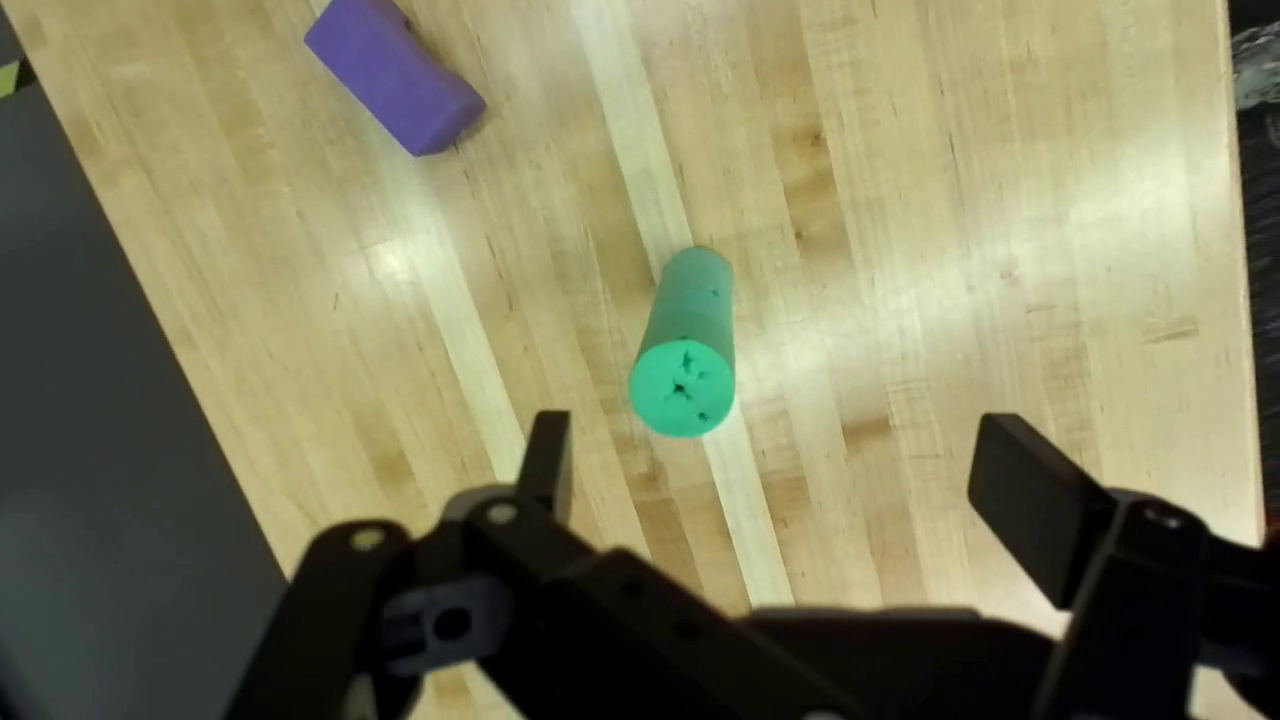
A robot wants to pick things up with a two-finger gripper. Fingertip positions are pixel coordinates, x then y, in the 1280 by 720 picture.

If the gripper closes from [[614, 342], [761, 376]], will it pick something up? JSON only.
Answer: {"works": true}

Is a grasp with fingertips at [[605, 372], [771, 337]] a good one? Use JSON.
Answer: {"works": true}

